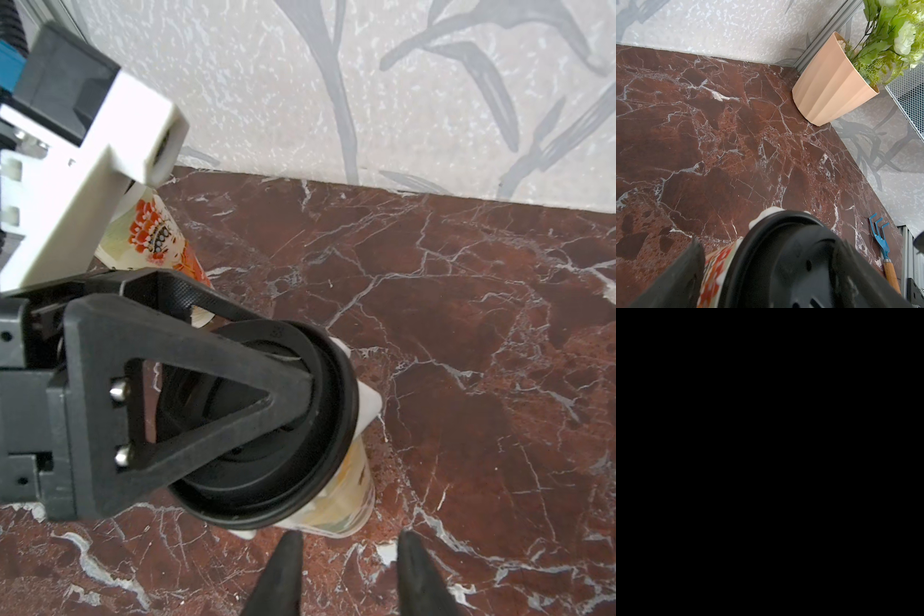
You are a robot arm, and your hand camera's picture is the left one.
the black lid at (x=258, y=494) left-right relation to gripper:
Left
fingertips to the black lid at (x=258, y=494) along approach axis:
4 centimeters
